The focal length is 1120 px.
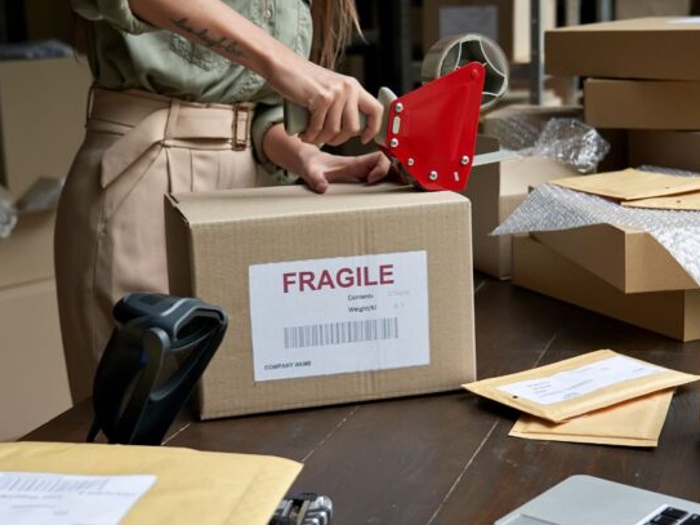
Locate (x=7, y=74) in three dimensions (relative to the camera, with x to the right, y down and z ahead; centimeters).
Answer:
(-89, -49, 289)

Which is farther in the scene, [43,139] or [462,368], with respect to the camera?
[43,139]

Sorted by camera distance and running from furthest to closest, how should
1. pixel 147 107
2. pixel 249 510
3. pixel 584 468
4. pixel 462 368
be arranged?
pixel 147 107 → pixel 462 368 → pixel 584 468 → pixel 249 510

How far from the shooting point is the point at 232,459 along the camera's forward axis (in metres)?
0.70

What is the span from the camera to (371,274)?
39.9 inches

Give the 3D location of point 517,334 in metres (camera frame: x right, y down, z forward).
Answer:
(0.18, 0.08, 1.24)

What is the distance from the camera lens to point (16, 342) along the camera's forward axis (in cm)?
257

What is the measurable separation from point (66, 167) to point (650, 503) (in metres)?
2.51

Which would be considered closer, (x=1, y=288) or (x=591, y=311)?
(x=591, y=311)

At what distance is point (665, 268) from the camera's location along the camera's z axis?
1.18m

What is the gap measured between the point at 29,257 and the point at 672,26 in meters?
1.65

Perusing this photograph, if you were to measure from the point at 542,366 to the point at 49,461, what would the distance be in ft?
1.85

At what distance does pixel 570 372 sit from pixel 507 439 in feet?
0.54

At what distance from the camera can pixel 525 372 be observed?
43.2 inches

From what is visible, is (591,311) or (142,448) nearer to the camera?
(142,448)

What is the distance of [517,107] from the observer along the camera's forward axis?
1.79 m

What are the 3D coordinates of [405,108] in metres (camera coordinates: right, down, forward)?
(0.05, -0.15, 1.11)

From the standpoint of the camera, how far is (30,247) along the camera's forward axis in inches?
103

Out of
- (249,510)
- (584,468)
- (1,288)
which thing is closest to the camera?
(249,510)

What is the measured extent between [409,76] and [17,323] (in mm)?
1257

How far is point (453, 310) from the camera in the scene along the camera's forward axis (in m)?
1.04

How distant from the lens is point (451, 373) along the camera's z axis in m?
1.06

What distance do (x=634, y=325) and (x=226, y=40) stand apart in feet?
1.79
